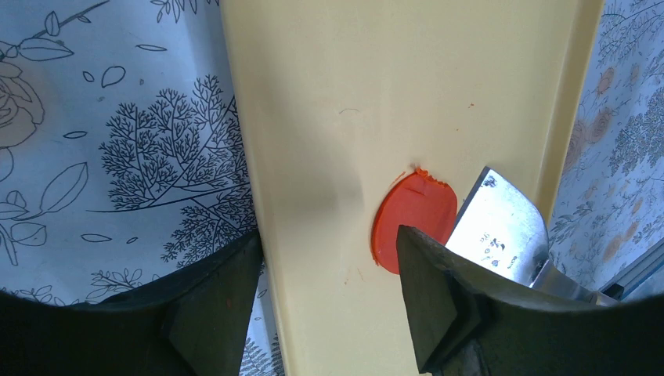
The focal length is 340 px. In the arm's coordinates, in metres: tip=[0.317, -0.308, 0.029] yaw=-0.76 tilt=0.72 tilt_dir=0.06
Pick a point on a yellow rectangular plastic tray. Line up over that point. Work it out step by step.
Yellow rectangular plastic tray: at (386, 85)
Where the gripper would land: (313, 221)
Offset right in the image ≈ 0.037 m
Offset up in the image ≈ 0.061 m
Image right, in the arm's axes = (cos(yaw), sin(yaw)) = (cos(-0.76), sin(-0.76)) = (0.725, -0.689)
Image up, in the arm's axes = (-sin(yaw), cos(yaw)) = (0.689, 0.725)
Move = offset right · image right + offset up · image up = 0.037 · (0.725, -0.689) + 0.061 · (0.689, 0.725) = (0.069, 0.019) m
Target = tip + move = (0.317, -0.308) + (0.069, 0.019) = (0.386, -0.289) m
Distance to move = √(0.069² + 0.019²) = 0.072 m
Lined up before moving (within 0.02 m)? 0.072 ≥ 0.02, so no
